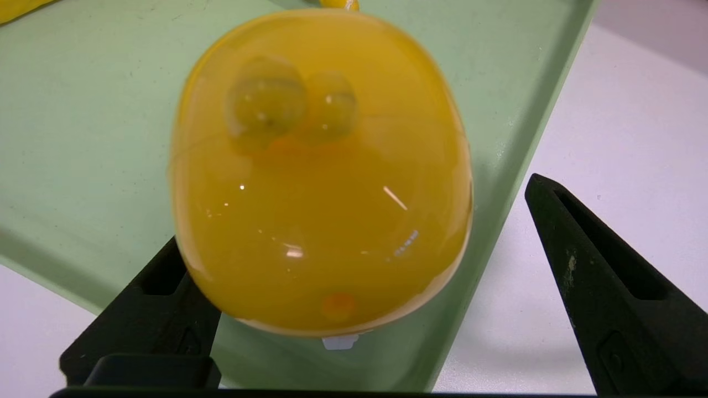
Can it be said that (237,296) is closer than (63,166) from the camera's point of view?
Yes

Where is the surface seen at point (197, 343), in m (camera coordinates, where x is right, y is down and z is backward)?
(-0.036, 0.032, -0.080)

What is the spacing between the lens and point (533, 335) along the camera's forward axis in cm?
15.4

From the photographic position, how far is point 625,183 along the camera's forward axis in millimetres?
170

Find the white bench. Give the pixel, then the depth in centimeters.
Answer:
(625,139), 17.5 centimeters

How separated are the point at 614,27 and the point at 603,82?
3.4 centimetres

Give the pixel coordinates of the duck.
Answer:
(321, 177)

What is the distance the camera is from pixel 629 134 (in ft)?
0.575

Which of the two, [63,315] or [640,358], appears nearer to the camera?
[640,358]

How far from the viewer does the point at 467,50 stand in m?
0.176

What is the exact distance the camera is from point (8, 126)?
156mm

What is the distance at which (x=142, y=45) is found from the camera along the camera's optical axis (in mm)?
167

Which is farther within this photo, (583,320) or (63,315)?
(63,315)

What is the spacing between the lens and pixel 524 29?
7.10 inches

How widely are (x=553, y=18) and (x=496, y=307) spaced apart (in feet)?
0.485

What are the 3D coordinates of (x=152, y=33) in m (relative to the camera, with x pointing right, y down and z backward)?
(-0.096, -0.079, -0.168)

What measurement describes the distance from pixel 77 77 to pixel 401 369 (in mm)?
193

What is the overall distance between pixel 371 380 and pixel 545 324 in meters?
0.079

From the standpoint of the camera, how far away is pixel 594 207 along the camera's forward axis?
0.167 meters
